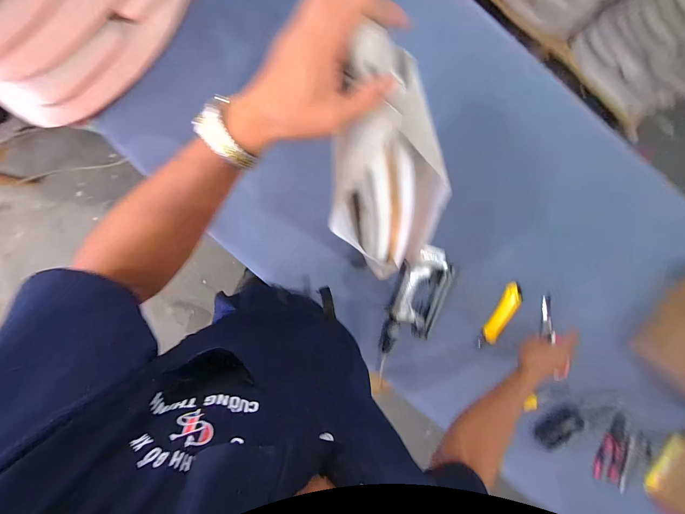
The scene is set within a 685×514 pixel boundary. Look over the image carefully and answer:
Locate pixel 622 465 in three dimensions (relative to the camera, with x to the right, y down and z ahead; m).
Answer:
(0.621, 0.462, 0.674)

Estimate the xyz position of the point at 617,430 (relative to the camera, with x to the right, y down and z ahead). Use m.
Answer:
(0.608, 0.384, 0.671)

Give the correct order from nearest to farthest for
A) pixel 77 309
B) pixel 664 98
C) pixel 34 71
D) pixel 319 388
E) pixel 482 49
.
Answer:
pixel 77 309, pixel 319 388, pixel 34 71, pixel 482 49, pixel 664 98

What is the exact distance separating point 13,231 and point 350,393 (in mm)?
1819

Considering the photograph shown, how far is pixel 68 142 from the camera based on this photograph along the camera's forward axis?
147.1 centimetres

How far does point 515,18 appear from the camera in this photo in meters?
1.377

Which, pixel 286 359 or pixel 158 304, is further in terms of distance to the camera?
pixel 158 304

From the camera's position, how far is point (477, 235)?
0.909 meters

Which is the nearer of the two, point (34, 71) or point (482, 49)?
point (34, 71)

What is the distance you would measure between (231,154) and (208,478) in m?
0.230

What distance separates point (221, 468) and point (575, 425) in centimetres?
80.6

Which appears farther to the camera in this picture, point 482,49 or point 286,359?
point 482,49

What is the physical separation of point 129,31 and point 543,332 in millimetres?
1017

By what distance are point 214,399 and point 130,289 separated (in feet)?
0.463

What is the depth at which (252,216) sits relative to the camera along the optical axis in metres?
0.663

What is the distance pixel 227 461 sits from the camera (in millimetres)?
191

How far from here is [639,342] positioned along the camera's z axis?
2.459 ft

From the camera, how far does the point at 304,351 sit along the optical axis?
47.0 centimetres

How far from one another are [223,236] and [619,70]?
5.550 ft

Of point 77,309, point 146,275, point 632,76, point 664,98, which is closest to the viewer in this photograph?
point 77,309

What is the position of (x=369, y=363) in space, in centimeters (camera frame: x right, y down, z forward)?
(6.1, 24.5, 69.8)

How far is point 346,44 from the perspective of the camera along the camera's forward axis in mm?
226

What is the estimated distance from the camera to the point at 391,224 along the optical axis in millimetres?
437
